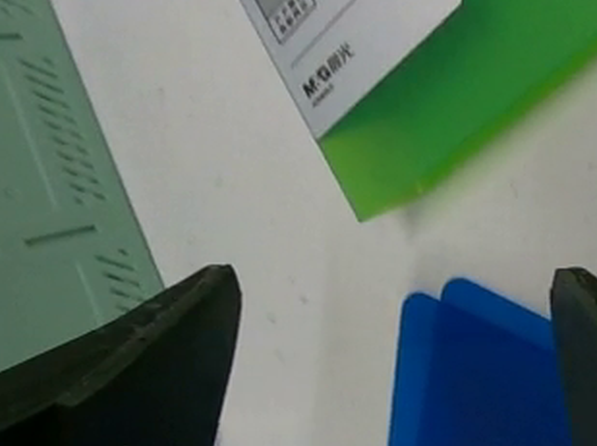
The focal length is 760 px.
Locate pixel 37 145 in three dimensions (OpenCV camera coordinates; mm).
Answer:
(-91, -28, 283)

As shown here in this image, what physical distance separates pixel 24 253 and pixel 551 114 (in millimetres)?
185

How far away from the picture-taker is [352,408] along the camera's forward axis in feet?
0.73

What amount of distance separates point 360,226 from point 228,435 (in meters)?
0.11

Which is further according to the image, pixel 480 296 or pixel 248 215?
pixel 248 215

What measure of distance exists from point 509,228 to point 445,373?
4.5 centimetres

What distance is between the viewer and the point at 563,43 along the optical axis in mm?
145

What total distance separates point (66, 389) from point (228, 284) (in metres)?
0.06

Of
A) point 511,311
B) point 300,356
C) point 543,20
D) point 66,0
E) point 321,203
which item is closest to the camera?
point 543,20

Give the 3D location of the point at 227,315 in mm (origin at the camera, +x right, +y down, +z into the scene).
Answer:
(-13, 17, 147)

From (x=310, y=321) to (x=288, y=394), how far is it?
0.101 ft

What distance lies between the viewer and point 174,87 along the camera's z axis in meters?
0.26

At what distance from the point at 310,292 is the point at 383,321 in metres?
0.03

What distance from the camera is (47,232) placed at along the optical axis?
273 mm

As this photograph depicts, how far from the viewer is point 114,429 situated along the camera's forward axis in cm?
9.7

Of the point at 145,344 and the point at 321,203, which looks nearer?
the point at 145,344

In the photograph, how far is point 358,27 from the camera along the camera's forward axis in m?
0.17

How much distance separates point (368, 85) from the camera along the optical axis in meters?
0.17

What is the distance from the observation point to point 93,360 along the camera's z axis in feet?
0.33

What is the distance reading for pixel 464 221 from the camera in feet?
0.58

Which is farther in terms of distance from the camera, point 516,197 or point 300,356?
point 300,356

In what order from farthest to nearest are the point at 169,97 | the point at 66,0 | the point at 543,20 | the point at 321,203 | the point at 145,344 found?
the point at 66,0
the point at 169,97
the point at 321,203
the point at 543,20
the point at 145,344

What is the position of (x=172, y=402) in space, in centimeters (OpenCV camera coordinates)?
(-1.8, 2.7, 11.7)
